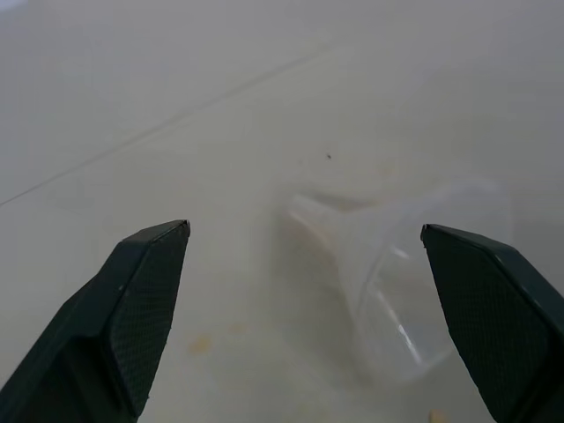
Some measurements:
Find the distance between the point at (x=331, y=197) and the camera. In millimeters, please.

181mm, roughly.

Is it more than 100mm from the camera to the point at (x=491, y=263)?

nope

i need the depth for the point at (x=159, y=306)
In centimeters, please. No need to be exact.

Its depth is about 8cm.

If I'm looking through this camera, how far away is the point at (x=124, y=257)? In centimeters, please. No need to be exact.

It's 7cm away.

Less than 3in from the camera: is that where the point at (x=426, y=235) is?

nope

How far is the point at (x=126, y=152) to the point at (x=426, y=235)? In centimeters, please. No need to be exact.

roughly 18cm

